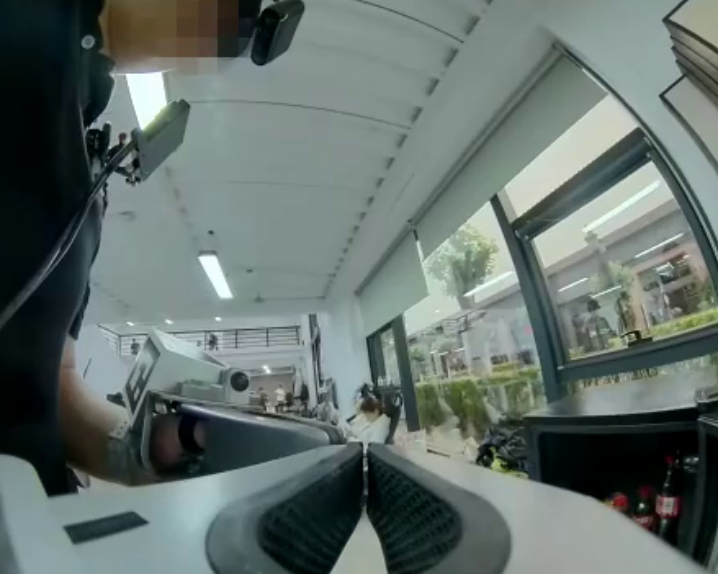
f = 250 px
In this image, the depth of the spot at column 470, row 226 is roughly 1.71m.
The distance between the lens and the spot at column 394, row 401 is 2.09m.
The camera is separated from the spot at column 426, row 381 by 2.25m.
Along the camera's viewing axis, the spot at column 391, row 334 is 2.91m out.
